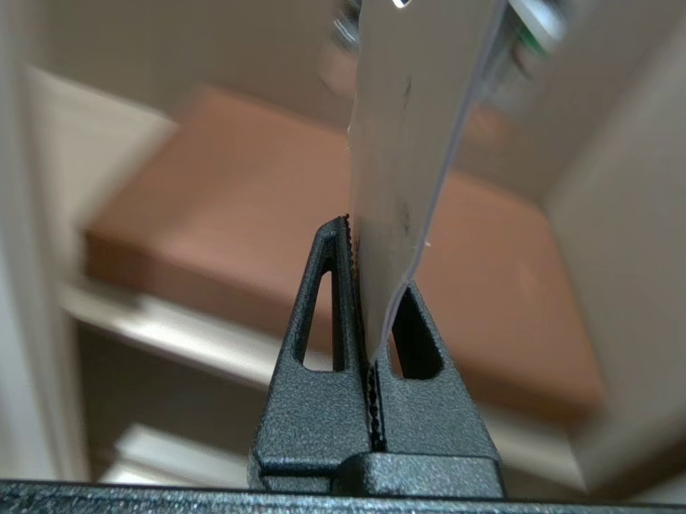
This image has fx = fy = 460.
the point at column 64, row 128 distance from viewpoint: 75 centimeters
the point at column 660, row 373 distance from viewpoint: 54 centimeters
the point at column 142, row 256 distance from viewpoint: 52 centimeters
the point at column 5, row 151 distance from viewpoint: 28 centimeters
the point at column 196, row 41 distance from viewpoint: 78 centimeters
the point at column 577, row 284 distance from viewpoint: 74 centimeters
